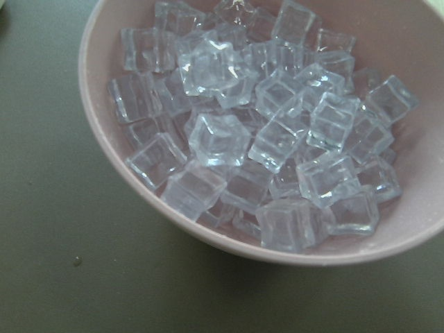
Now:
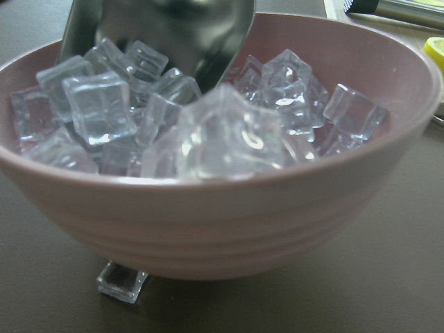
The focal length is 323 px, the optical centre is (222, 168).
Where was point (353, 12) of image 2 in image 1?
out of view
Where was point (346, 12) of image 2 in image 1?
out of view
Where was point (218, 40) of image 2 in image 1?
out of view
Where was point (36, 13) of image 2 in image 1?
out of view
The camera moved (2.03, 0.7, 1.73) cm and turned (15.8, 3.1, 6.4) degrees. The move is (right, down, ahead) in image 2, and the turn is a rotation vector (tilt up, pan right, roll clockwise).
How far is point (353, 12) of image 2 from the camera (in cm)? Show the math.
Match in image 1: out of view, so can't triangulate
Estimated depth ≈ 42.2 cm
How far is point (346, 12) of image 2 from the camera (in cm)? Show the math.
Match in image 1: out of view, so can't triangulate
Estimated depth ≈ 42.5 cm
